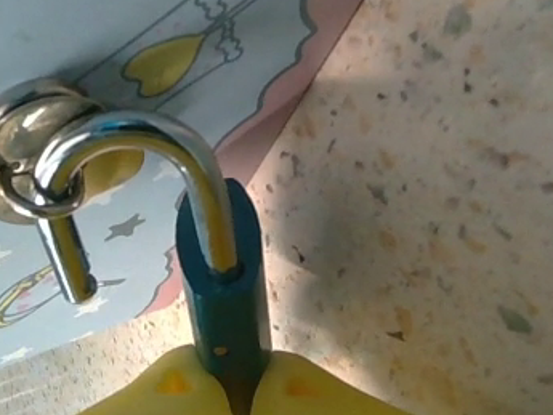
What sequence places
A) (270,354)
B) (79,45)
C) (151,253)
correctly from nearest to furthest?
(79,45) < (270,354) < (151,253)

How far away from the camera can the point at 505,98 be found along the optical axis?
0.069 m

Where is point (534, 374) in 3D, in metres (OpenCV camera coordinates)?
(0.029, 0.019, 0.075)

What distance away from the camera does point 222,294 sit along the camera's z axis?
0.264 ft

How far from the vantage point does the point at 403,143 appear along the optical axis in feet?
0.268

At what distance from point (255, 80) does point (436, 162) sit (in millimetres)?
27

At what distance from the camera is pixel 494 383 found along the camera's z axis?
8.0 cm

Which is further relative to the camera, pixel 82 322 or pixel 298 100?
pixel 82 322

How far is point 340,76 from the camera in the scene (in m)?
0.088

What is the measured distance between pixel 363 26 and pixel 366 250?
0.032 meters

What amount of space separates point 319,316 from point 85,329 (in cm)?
5.0

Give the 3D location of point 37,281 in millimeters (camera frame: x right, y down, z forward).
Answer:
(-39, 12, 101)

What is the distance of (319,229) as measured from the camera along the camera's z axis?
0.099 metres

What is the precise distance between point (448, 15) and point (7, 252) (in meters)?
0.069

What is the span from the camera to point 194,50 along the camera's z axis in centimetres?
7.7

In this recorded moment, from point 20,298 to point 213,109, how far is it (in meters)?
0.047

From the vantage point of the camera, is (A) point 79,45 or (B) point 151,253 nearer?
(A) point 79,45

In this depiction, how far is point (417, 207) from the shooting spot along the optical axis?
0.082m

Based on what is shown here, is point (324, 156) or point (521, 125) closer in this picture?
point (521, 125)

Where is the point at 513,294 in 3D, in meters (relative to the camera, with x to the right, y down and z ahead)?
(0.027, 0.010, 0.075)

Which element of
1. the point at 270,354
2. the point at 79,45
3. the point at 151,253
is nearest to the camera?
the point at 79,45

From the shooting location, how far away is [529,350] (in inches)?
2.94
